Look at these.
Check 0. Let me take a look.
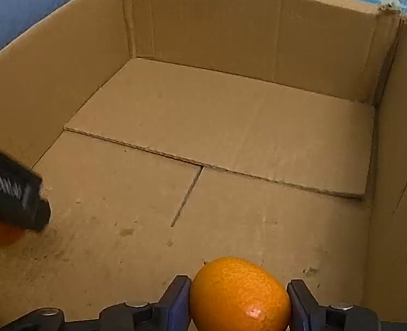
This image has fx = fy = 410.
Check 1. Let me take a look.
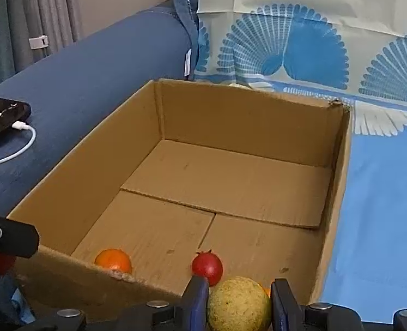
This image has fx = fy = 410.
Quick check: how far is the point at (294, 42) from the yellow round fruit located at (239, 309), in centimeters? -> 72.2 centimeters
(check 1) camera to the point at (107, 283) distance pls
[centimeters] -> 29.5 centimeters
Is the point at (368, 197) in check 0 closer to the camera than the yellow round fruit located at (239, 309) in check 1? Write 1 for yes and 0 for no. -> 0
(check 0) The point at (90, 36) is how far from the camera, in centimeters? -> 35.9 centimeters
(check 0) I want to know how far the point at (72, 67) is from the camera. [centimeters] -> 34.8 centimeters
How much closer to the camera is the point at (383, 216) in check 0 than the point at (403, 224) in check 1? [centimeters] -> 25.9 centimeters
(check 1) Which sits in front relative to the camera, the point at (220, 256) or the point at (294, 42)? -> The point at (220, 256)
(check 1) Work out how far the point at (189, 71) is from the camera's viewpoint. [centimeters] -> 81.9 centimeters
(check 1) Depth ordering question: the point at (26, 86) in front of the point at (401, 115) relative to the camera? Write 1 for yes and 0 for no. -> 1
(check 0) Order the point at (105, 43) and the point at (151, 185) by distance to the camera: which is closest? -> The point at (151, 185)
